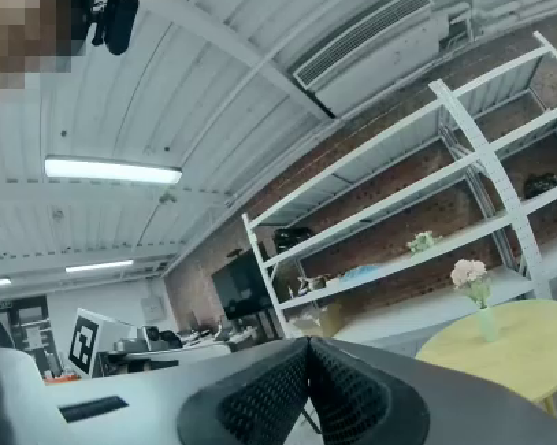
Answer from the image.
Is the point at x=155, y=297 further away from the camera than the point at x=275, y=321? (yes/no)
yes

distance camera the point at x=126, y=206
(Unit: cm) Roughly is fine.
278 cm

how far between the point at x=275, y=321 and the point at x=201, y=307
(Unit: cm) Roughly is fine.
227 cm

Next: depth of the point at x=253, y=143 minus depth of the point at x=423, y=241. (Unit: cm) Roughly is fine.
132 cm

Where along the depth axis is the point at x=201, y=307, counting from the camera (cm)? Roughly is fine.
411 cm

What distance separates the point at x=163, y=319 from the camera (cm)? Roughly is fine.
512 cm

